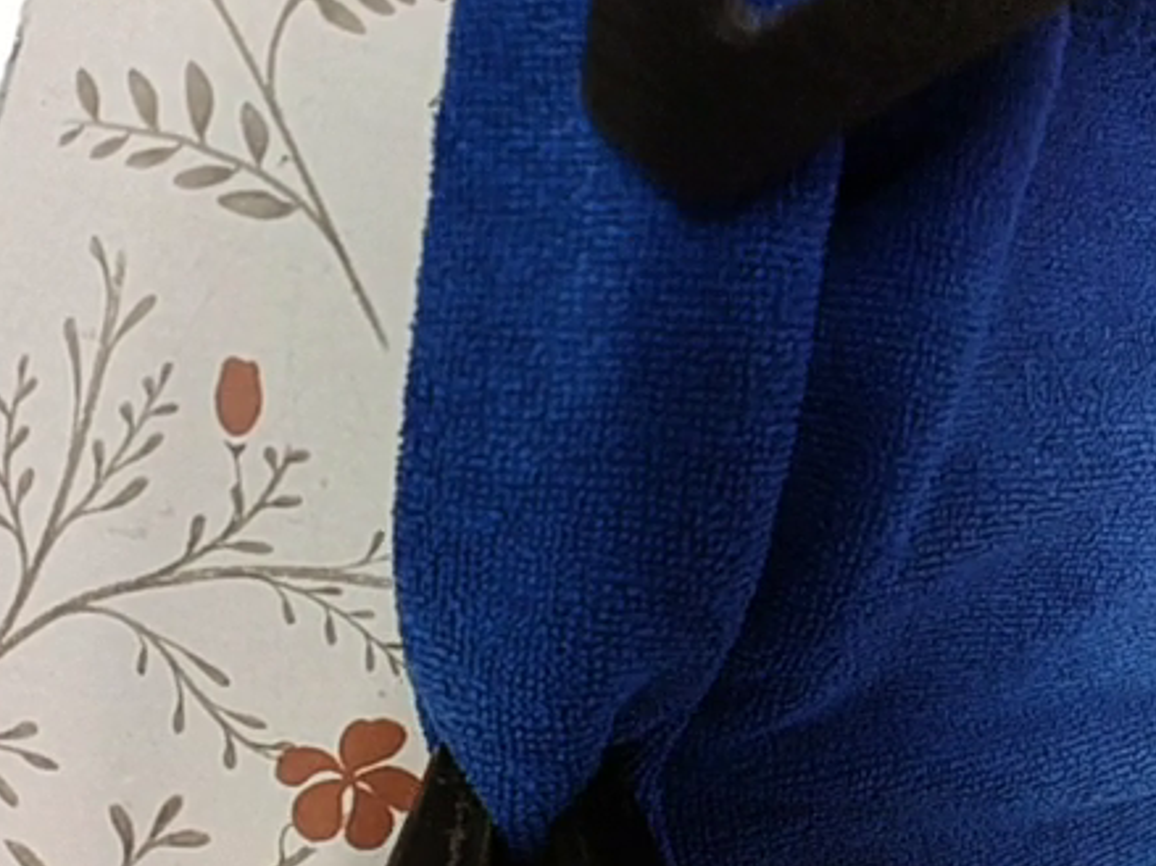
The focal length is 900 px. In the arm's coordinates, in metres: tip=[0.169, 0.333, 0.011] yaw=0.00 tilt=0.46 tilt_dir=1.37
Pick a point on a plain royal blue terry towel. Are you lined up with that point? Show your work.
Plain royal blue terry towel: at (904, 504)
Spot straight below the gripper: (524, 774)
Error right in the image ~ 0.044 m
Error up in the image ~ 0.030 m
Image right, in the arm's axes = (cos(yaw), sin(yaw)) = (cos(0.00), sin(0.00)) = (1.000, 0.000)
Image up, in the arm's axes = (-sin(yaw), cos(yaw)) = (0.000, 1.000)
Move = error right * image right + error up * image up = 0.044 * (1.000, 0.000) + 0.030 * (0.000, 1.000) = (0.044, 0.030) m
Target = tip + move = (0.169, 0.333) + (0.044, 0.030) = (0.213, 0.363) m
Length of the move = sqrt(0.044**2 + 0.030**2) = 0.053 m
Lined up (within 0.02 m)? 0.053 >= 0.02, so no
